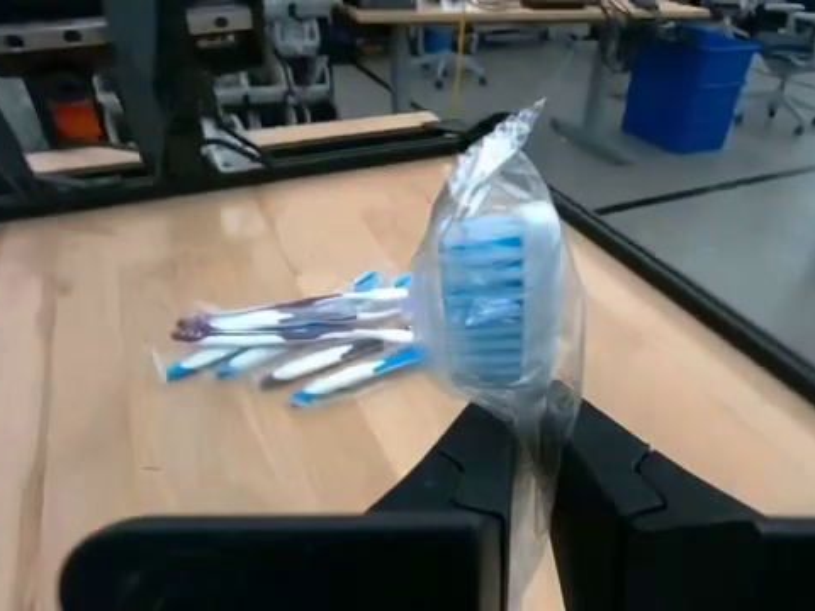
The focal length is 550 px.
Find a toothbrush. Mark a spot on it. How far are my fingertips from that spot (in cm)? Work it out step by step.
Where the fingertips would meet: pixel (521, 400), depth ≈ 10.9 cm
Toothbrush: pixel (326, 357), depth ≈ 41.1 cm
Forward = object depth - fingertip depth = 41.1 - 10.9 = 30.2 cm
Right of the fingertips ≈ -11.7 cm
Down from the fingertips ≈ 1.9 cm
Straight-line distance = sqrt(forward^2 + right^2 + down^2) = sqrt(30.2^2 + (-11.7)^2 + 1.9^2) = 32.4 cm
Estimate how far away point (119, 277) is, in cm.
48.5
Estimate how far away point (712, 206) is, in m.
2.730
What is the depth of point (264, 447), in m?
0.349
